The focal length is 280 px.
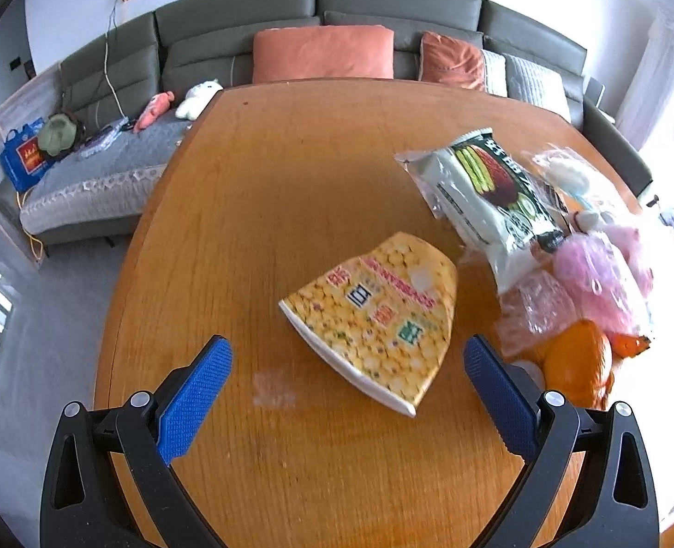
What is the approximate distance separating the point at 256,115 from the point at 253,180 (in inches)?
6.05

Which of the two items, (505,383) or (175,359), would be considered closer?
(505,383)

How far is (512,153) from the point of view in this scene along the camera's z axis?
0.31 m

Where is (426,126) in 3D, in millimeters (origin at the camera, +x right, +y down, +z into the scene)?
(114, -191, 324)

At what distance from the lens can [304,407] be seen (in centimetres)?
15.0

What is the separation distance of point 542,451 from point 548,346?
12.8 centimetres

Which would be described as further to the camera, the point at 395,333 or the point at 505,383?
the point at 395,333

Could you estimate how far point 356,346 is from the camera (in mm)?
151

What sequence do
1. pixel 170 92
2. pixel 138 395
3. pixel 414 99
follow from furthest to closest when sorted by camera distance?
pixel 170 92 > pixel 414 99 > pixel 138 395

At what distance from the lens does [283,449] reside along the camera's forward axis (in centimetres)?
13.5

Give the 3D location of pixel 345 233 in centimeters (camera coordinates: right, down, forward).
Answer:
(0.7, -3.1, 22.0)

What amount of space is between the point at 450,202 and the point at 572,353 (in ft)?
0.39

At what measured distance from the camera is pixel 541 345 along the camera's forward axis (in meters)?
0.14

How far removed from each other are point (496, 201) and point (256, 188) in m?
0.20

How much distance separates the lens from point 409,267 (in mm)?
153

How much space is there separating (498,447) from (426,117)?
388mm

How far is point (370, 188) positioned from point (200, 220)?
0.15 m

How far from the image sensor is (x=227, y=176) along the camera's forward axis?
10.25 inches

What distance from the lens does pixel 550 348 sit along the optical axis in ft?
0.45

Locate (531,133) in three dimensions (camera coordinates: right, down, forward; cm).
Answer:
(32.5, -23.5, 35.4)

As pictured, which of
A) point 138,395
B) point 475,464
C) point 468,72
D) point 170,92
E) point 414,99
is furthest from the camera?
point 170,92

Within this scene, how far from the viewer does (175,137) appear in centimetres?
78.6

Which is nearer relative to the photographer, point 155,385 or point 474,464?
point 474,464
